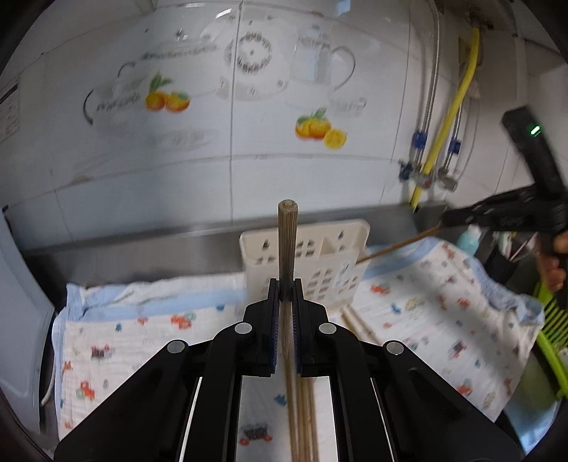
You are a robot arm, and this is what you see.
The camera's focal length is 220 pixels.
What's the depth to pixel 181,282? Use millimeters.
342
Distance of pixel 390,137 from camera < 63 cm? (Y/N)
Y
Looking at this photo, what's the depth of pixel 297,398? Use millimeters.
226
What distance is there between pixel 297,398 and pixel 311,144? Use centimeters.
38.4
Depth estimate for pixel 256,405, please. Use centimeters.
21.4
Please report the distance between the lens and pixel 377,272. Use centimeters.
44.9
